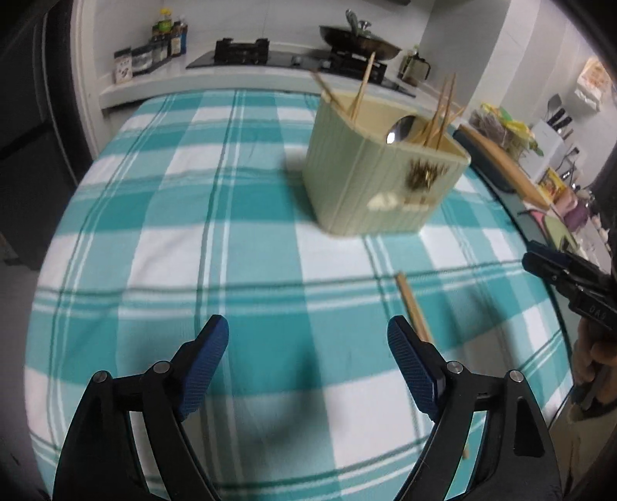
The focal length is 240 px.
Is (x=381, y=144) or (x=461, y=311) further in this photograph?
(x=461, y=311)

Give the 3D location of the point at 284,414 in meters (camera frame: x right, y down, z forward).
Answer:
(-0.017, 0.124, 0.156)

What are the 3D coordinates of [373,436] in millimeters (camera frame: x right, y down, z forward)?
(56, 152, 153)

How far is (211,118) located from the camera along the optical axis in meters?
0.384

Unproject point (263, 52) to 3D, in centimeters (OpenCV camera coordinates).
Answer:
(-14.3, -68.1, 57.1)

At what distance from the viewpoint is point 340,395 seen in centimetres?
17.1

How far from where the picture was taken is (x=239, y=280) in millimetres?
214

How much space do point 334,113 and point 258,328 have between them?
0.677 ft

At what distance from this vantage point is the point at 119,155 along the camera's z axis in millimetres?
287

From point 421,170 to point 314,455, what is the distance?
0.266 meters

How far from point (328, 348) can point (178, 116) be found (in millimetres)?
500

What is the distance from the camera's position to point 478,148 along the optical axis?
475mm

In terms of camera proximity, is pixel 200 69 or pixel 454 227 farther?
pixel 200 69

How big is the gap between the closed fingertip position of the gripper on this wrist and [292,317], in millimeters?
78

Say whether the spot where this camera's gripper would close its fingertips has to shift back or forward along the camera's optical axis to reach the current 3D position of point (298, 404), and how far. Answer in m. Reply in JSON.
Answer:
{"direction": "forward", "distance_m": 0.032}

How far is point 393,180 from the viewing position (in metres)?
0.205

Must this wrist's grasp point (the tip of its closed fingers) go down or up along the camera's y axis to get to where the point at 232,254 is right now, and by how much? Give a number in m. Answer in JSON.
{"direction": "up", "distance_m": 0.036}

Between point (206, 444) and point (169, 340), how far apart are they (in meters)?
0.092

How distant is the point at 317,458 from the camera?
13.7cm

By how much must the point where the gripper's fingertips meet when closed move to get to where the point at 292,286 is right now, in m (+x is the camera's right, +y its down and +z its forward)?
(-0.013, -0.005, 0.091)

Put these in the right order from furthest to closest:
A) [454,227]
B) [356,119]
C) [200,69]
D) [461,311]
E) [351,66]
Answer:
[351,66], [200,69], [454,227], [356,119], [461,311]

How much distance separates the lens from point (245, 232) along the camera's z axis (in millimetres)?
246

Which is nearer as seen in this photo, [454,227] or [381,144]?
[381,144]

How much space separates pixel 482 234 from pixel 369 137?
12.82 inches

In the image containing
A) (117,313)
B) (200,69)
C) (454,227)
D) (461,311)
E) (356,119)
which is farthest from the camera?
(200,69)

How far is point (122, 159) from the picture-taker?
282 mm

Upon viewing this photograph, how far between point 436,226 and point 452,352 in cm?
19.2
